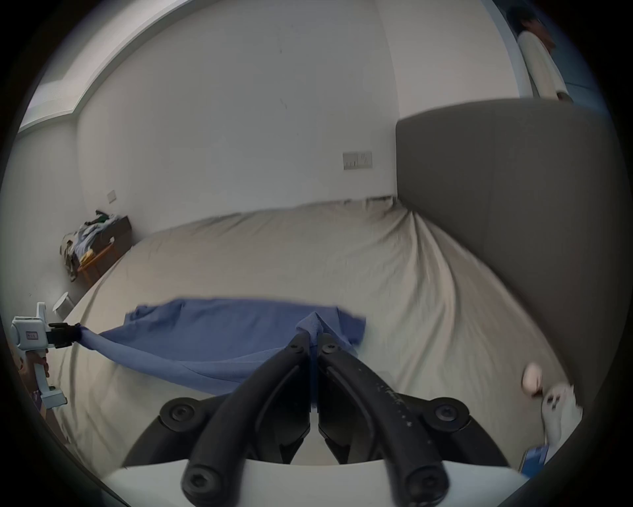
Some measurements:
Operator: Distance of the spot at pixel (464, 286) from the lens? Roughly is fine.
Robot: Approximately 377 millimeters.
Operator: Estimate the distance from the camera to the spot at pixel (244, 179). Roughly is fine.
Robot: 1054 millimeters or so.
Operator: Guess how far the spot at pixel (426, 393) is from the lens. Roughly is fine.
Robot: 202 millimeters or so.
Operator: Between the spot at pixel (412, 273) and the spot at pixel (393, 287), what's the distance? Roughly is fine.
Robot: Just about 84 millimeters.
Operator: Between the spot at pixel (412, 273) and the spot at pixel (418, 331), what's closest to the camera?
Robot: The spot at pixel (418, 331) is nearer the lens.
